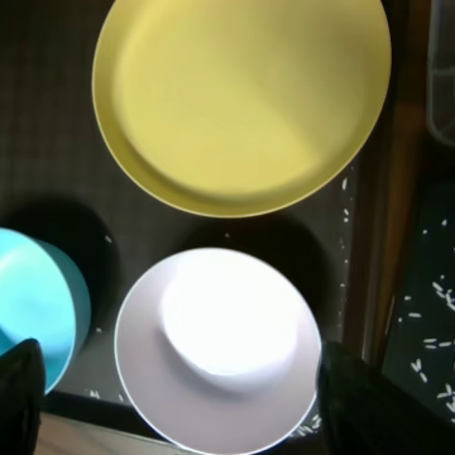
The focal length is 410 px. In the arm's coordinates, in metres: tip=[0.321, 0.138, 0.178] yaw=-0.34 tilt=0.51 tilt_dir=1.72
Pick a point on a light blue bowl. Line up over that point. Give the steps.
Light blue bowl: pixel (6, 296)
Where the gripper would land: (247, 285)
Gap right in the image ~ -0.185 m
Gap up in the image ~ -0.016 m
Image right, in the arm's axes = (cos(yaw), sin(yaw)) = (cos(-0.34), sin(-0.34)) = (0.943, -0.333)
Image up, in the arm's axes = (-sin(yaw), cos(yaw)) = (0.333, 0.943)
Move = gap right * image right + gap up * image up = -0.185 * (0.943, -0.333) + (-0.016) * (0.333, 0.943) = (-0.180, 0.047) m
Goal = tip + move = (0.321, 0.138) + (-0.180, 0.047) = (0.141, 0.185) m
Length of the move = sqrt((-0.180)**2 + 0.047**2) = 0.186 m
Lined up to begin with (within 0.02 m)? 0.186 >= 0.02, so no
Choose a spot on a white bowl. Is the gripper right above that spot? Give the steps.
White bowl: pixel (181, 379)
Where the gripper would land: (247, 285)
Gap right in the image ~ -0.043 m
Gap up in the image ~ -0.063 m
Image right, in the arm's axes = (cos(yaw), sin(yaw)) = (cos(-0.34), sin(-0.34)) = (0.943, -0.333)
Image up, in the arm's axes = (-sin(yaw), cos(yaw)) = (0.333, 0.943)
Move = gap right * image right + gap up * image up = -0.043 * (0.943, -0.333) + (-0.063) * (0.333, 0.943) = (-0.062, -0.045) m
Goal = tip + move = (0.321, 0.138) + (-0.062, -0.045) = (0.259, 0.093) m
Length of the move = sqrt((-0.062)**2 + (-0.045)**2) = 0.077 m
Lined up (within 0.02 m)? 0.077 >= 0.02, so no
